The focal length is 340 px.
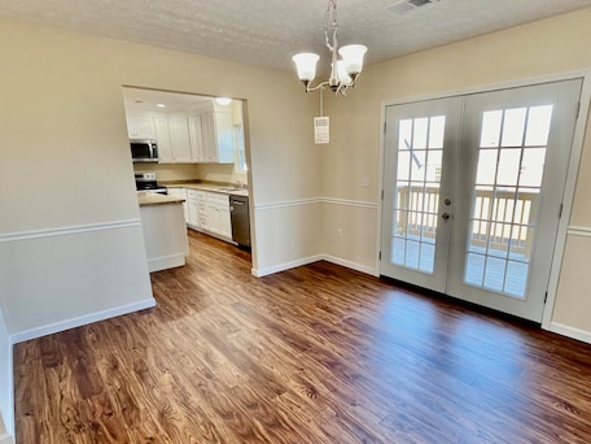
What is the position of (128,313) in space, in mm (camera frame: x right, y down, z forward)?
(-1601, 907, 3435)

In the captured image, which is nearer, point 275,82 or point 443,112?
point 443,112

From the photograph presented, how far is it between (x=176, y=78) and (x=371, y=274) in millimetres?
2964

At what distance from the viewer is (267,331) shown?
295 cm

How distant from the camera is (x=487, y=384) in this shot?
2.09m

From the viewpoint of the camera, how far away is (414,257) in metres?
3.71

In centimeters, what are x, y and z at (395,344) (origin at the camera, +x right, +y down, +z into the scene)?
(82, 99, 263)

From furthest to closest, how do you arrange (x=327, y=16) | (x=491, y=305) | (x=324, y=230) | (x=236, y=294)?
1. (x=324, y=230)
2. (x=236, y=294)
3. (x=491, y=305)
4. (x=327, y=16)

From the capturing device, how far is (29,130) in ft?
9.36

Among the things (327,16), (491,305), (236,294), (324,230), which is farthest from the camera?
(324,230)

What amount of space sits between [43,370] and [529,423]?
127 inches

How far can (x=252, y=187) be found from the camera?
13.7 ft

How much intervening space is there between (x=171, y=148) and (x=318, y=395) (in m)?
6.37

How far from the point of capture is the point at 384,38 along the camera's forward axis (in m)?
3.01

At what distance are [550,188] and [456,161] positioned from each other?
81 centimetres

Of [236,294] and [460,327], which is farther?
[236,294]

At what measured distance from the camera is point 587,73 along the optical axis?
235 cm

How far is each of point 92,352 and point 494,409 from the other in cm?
290

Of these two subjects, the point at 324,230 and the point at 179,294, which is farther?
the point at 324,230

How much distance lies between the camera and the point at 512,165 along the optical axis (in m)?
2.81

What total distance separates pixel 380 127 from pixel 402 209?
0.93 metres

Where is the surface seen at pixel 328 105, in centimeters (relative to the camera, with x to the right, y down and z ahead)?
(44, -144, 445)

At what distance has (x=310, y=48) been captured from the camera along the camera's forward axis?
328cm
